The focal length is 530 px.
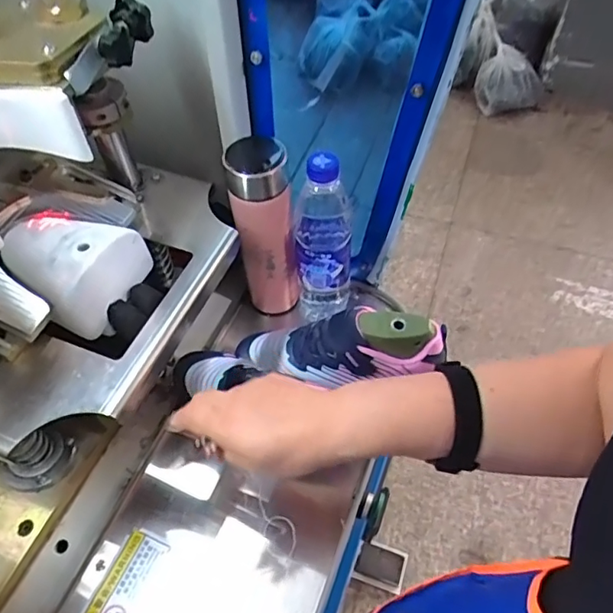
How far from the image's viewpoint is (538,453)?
0.395 meters

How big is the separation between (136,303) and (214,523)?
0.368 meters

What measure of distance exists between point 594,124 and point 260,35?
2.007 m

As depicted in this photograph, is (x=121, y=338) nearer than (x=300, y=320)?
Yes

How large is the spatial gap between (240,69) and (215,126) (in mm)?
66

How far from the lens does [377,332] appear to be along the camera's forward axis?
536mm

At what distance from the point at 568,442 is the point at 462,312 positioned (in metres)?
1.358

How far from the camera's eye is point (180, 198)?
0.539 m

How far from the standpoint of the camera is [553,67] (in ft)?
7.312

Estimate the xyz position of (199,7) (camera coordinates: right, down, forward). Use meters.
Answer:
(-0.093, -0.260, 0.457)

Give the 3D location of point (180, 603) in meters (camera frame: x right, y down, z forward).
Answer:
(-0.159, 0.376, 0.667)

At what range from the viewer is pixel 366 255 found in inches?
30.60

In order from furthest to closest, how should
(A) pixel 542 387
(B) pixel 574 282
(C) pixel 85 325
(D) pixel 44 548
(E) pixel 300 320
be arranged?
1. (B) pixel 574 282
2. (E) pixel 300 320
3. (D) pixel 44 548
4. (C) pixel 85 325
5. (A) pixel 542 387

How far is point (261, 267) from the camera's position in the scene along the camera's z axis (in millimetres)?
610

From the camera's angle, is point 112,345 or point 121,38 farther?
point 112,345

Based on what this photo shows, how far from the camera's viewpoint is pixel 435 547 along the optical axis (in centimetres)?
127.2

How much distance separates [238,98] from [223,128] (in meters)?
0.033

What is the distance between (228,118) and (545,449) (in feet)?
1.381

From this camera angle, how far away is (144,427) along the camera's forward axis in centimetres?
59.1

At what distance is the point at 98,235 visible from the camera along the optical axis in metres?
0.448

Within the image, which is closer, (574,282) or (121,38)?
(121,38)

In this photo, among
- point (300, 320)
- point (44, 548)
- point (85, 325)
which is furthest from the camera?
point (300, 320)

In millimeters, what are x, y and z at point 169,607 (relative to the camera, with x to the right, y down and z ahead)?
(-173, 379, 663)
